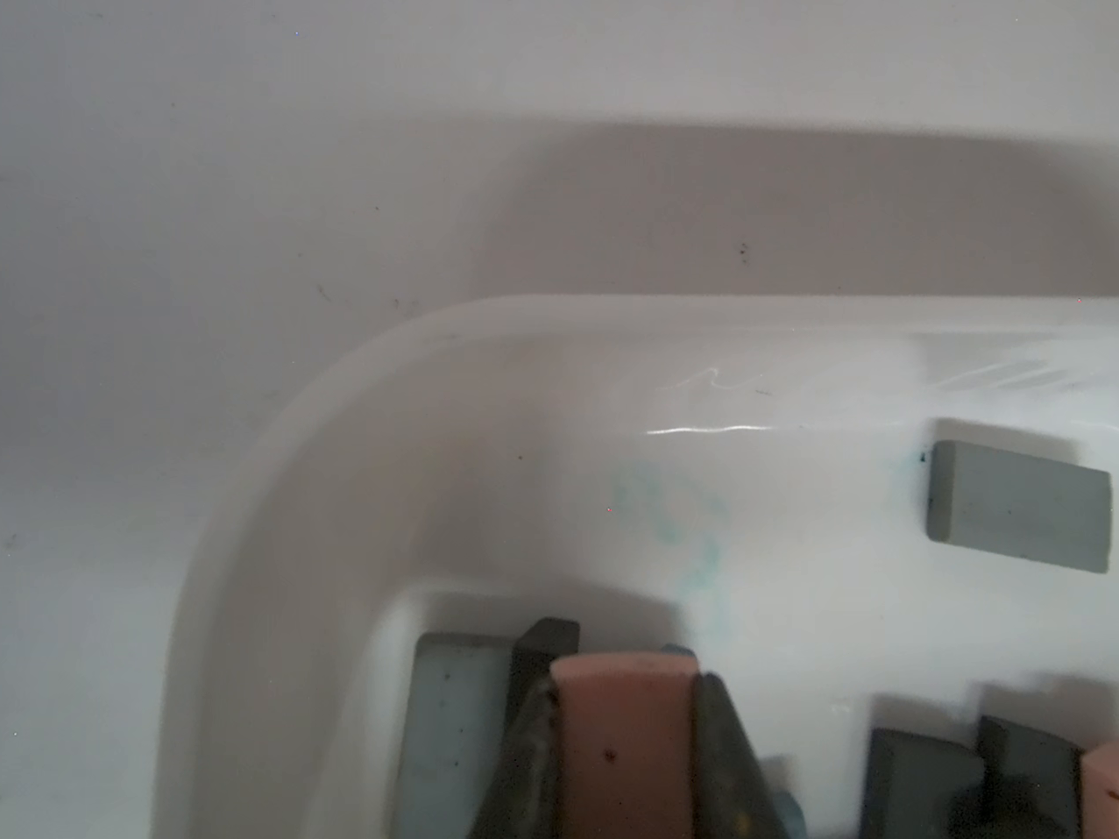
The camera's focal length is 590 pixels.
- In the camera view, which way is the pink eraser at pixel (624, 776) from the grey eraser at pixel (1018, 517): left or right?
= left
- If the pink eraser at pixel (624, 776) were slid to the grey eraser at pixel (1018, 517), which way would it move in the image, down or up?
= up
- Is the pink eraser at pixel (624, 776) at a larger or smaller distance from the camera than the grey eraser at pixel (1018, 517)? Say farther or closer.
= closer
